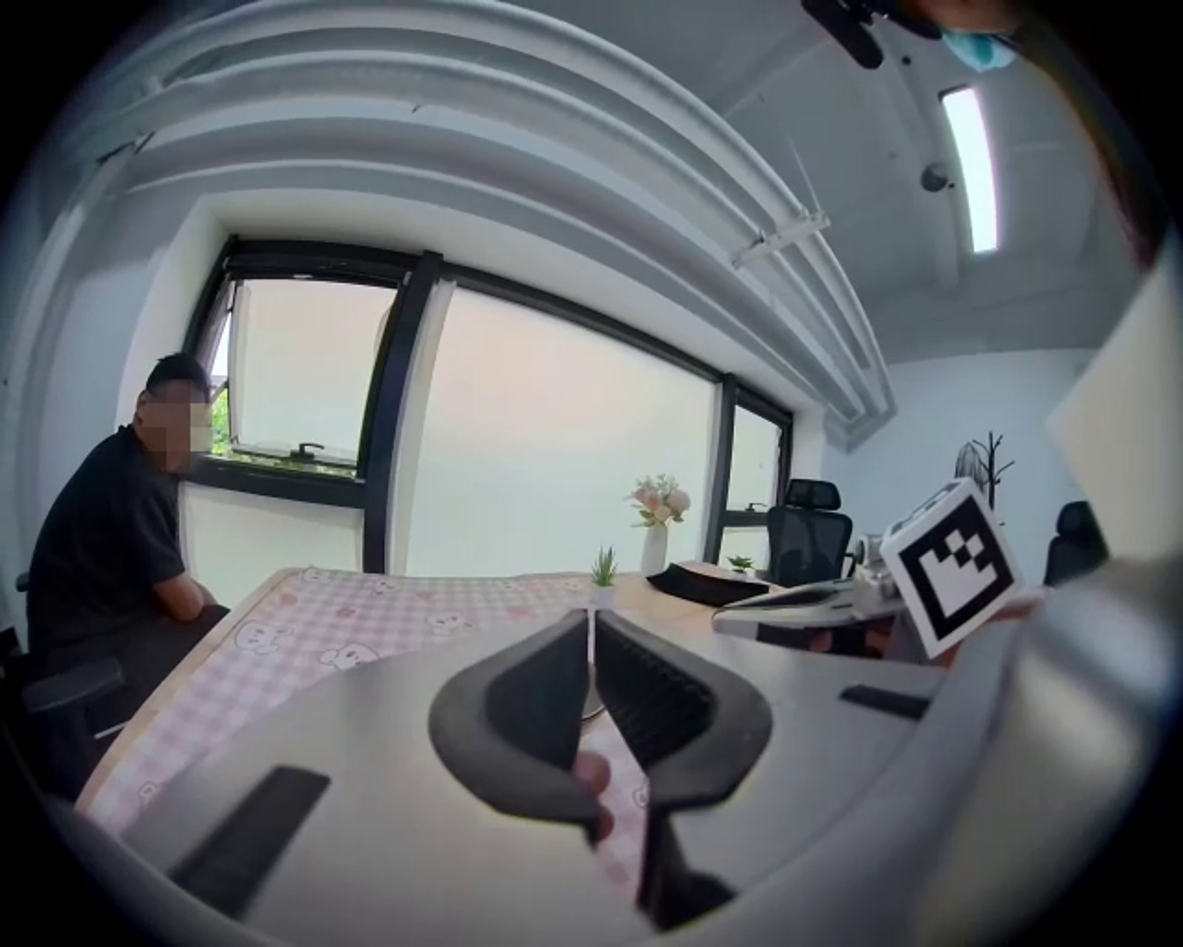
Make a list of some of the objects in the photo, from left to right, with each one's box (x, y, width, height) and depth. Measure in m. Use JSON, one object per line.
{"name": "small green potted plant", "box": [592, 547, 25, 62], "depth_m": 0.645}
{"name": "white flower vase", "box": [641, 523, 28, 54], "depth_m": 0.820}
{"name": "black tray", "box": [647, 564, 124, 43], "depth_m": 0.798}
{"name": "black office chair", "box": [767, 479, 85, 107], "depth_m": 1.377}

